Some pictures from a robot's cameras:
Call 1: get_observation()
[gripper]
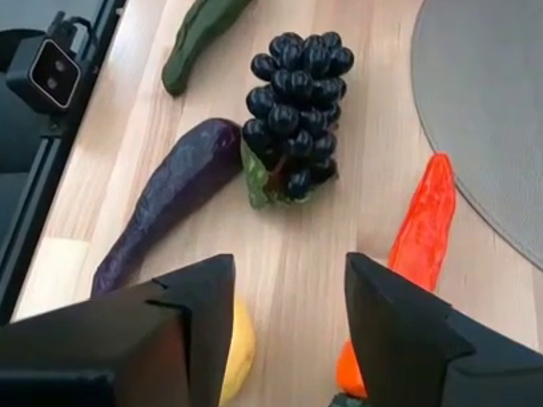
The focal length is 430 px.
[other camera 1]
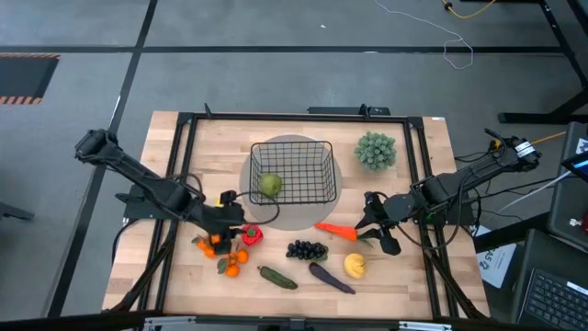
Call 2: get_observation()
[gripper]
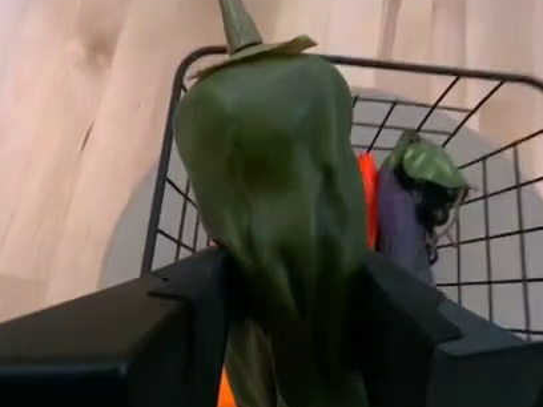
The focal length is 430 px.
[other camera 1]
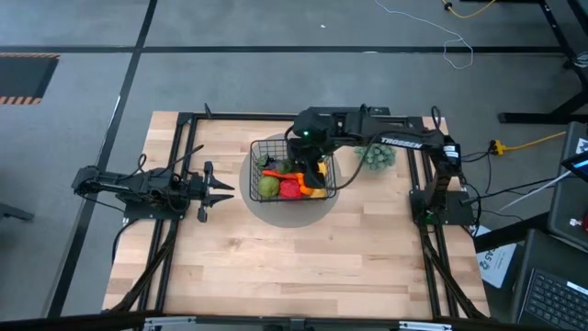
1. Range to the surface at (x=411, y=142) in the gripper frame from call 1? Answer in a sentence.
From where the picture was taken, the surface at (x=411, y=142) in the gripper frame from call 1 is about 29.0 cm away.
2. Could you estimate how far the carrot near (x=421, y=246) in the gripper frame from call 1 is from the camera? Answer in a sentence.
The camera sees the carrot near (x=421, y=246) in the gripper frame from call 1 at a depth of 23.9 cm.
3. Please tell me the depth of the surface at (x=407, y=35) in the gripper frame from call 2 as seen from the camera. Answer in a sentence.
The estimated depth of the surface at (x=407, y=35) in the gripper frame from call 2 from the camera is 39.9 cm.
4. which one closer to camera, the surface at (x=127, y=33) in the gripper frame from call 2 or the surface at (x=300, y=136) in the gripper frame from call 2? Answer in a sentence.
Checking the surface at (x=127, y=33) in the gripper frame from call 2 against the surface at (x=300, y=136) in the gripper frame from call 2, the one with less depth is the surface at (x=300, y=136) in the gripper frame from call 2.
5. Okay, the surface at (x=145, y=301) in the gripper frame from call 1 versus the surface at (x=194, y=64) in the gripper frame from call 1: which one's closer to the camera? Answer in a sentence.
Out of the surface at (x=145, y=301) in the gripper frame from call 1 and the surface at (x=194, y=64) in the gripper frame from call 1, closest to the camera is the surface at (x=145, y=301) in the gripper frame from call 1.
